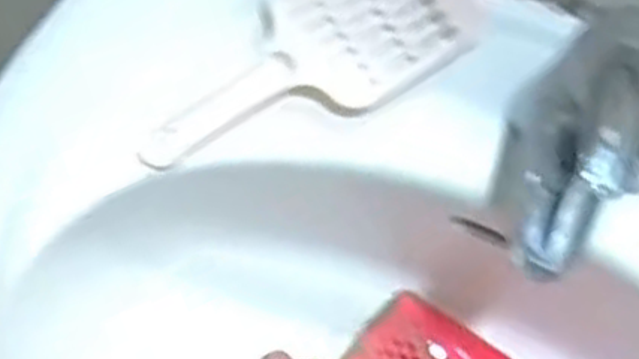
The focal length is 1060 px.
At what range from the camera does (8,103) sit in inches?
21.88

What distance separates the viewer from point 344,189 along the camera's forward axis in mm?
670

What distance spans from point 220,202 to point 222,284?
0.049 metres

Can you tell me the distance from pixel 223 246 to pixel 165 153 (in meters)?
0.100

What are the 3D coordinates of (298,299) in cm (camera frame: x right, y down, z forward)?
(-1.3, 7.4, 65.3)

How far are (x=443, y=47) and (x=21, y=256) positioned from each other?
25.2cm

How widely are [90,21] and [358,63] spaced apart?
0.151 metres

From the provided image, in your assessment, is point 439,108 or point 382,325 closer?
point 439,108

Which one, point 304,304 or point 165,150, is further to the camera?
point 304,304

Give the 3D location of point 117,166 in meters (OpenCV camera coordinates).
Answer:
(-0.105, -0.007, 0.548)

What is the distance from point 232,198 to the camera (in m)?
0.639

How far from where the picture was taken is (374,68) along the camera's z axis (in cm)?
58.1

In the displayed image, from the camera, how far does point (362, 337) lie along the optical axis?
2.186 feet

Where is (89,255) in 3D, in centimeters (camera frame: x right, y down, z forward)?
(-13.1, 4.3, 59.8)

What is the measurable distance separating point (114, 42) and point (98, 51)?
0.010 meters

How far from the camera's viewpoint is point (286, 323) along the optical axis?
647mm

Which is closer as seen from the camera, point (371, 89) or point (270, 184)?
point (371, 89)

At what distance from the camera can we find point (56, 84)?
1.856 feet

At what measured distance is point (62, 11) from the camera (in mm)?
587

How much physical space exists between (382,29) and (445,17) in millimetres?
35

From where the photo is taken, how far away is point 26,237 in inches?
20.56
